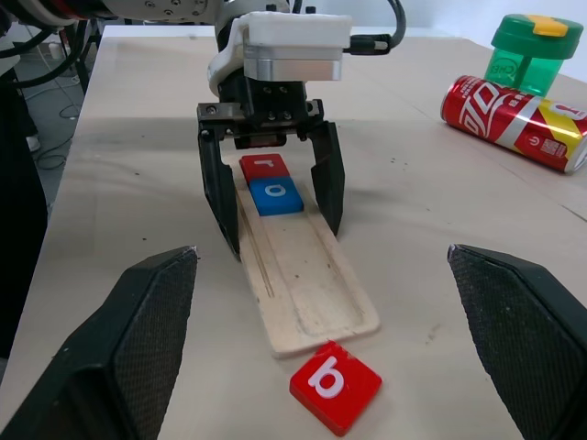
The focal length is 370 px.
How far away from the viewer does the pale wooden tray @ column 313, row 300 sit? 7.7 inches or so.
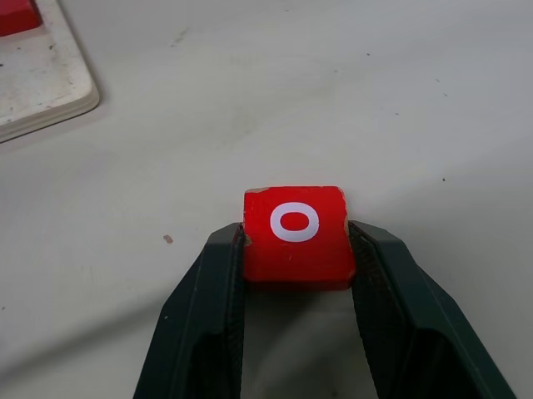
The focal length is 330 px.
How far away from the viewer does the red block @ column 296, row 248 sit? 3.5 inches or so.
